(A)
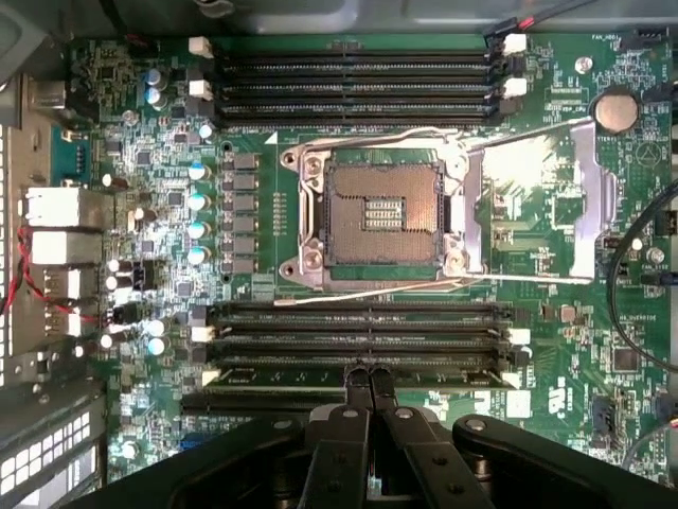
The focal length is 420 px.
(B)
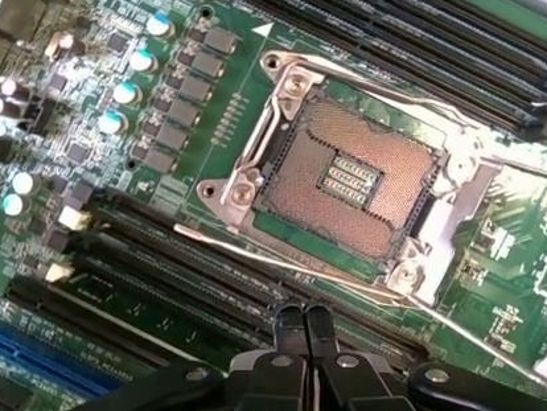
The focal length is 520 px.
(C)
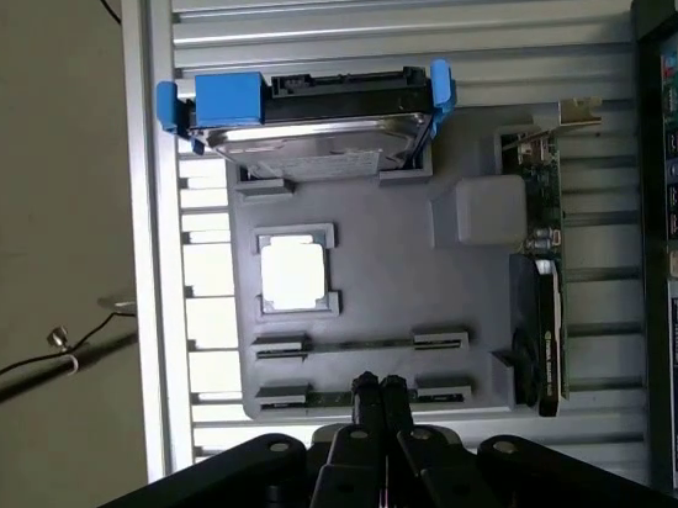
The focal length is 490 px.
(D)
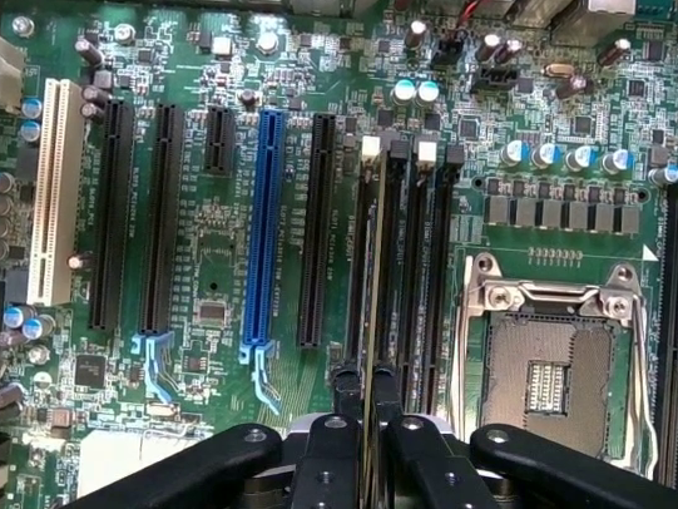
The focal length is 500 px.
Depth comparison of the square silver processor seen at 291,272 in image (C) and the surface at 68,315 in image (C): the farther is the surface at 68,315 in image (C).
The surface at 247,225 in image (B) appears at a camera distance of 20 cm.
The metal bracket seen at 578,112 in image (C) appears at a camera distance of 22 cm.
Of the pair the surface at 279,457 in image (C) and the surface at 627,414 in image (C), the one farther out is the surface at 627,414 in image (C).
